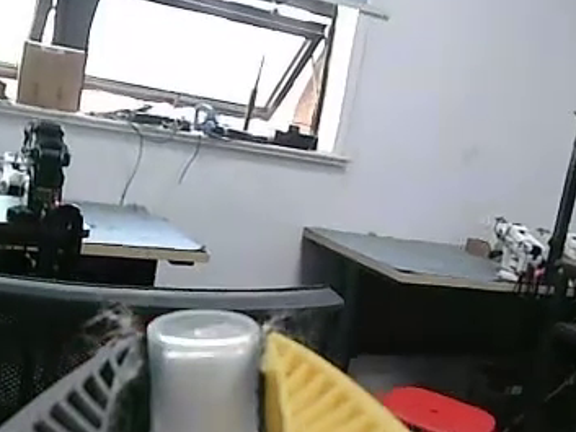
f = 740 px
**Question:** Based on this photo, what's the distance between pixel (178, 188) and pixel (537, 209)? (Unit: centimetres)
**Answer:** 123.1

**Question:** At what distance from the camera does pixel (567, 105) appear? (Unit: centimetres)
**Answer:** 250.1

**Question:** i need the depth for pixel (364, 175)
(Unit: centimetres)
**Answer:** 224.6

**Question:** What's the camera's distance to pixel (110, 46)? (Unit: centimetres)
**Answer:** 193.7

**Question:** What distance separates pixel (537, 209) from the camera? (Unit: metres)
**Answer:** 2.528

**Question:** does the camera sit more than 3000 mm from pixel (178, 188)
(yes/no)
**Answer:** No

